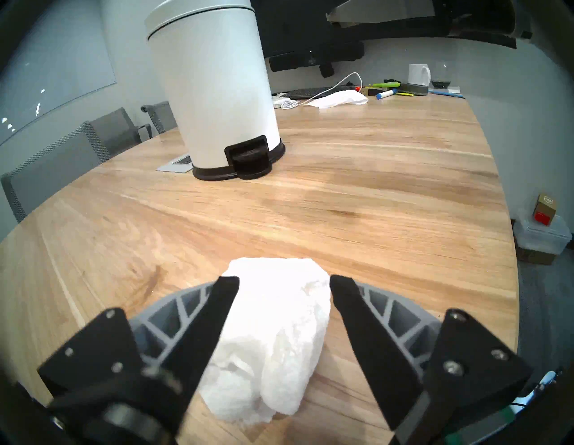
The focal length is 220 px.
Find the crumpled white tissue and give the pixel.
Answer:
(273, 336)

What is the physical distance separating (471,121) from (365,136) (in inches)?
10.37

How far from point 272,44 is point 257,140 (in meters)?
0.959

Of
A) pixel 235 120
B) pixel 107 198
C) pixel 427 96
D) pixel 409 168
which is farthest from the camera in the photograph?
pixel 427 96

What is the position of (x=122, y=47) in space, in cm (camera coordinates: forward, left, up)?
(158.9, 153.2, 163.3)

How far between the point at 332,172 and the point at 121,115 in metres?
2.654

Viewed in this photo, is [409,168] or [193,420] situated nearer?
[193,420]

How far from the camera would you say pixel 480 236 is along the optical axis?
16.7 centimetres

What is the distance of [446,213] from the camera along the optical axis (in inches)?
7.78

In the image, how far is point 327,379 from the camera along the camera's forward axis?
11.2 cm

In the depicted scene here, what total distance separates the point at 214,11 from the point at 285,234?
0.290 m

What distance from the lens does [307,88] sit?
1056mm

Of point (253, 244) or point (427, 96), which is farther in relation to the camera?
point (427, 96)

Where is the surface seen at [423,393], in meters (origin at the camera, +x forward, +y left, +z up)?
(0.043, -0.033, -0.041)

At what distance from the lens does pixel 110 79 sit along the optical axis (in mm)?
1843

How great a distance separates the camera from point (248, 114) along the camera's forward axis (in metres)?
0.314

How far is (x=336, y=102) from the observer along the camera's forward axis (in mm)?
686

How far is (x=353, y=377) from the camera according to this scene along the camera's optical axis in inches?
4.32
